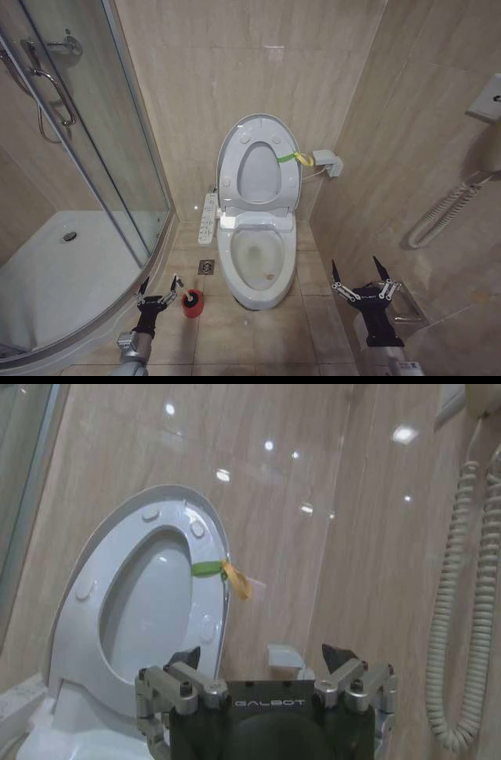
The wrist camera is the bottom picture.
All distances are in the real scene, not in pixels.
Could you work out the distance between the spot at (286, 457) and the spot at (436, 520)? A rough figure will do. 26 in.
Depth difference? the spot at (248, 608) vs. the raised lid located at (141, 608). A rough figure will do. 12 in.
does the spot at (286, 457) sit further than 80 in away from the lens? No.
